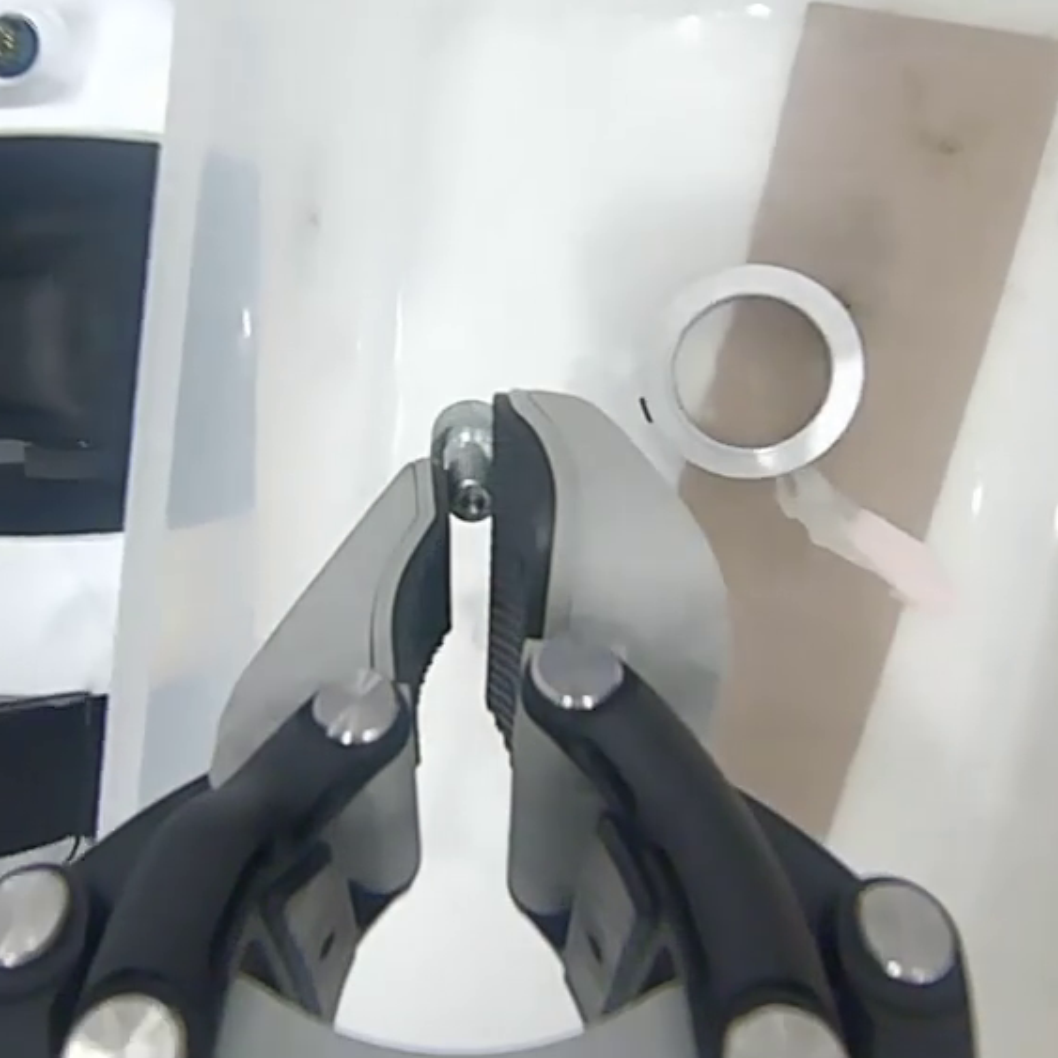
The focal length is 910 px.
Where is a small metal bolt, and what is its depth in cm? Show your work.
Pixel: (459, 442)
Opposite edges: (460, 403), (460, 521)
Size in pixels = 521 - 403 = 118 px
Physical size: about 1.7 cm
Distance = focal length * physical size / size in pixels = 910 * 1.7 / 118 = 13.1 cm
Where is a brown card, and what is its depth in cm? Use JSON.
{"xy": [961, 130], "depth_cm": 20.7}
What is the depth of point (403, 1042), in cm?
26.3
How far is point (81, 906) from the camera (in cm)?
7.2
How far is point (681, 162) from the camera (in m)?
0.22
